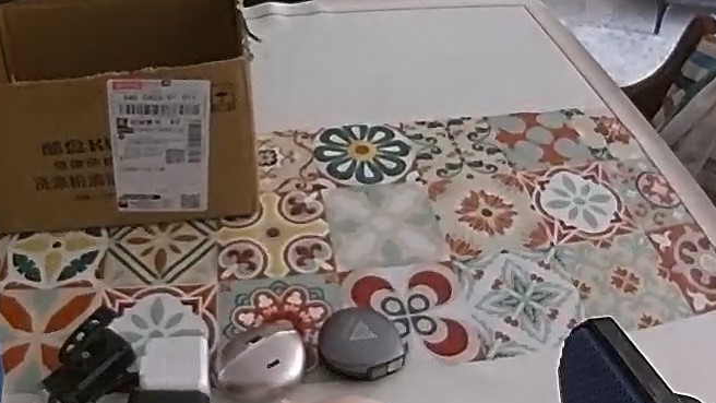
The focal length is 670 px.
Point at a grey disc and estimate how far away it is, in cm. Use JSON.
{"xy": [356, 345], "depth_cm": 42.7}
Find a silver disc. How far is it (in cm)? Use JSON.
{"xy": [261, 363], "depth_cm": 41.7}
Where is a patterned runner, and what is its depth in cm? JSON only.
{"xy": [546, 210], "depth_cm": 56.0}
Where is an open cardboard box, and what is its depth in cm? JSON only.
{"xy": [108, 109], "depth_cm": 49.0}
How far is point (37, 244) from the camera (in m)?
0.55
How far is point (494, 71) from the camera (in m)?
0.75
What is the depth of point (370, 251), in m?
0.53
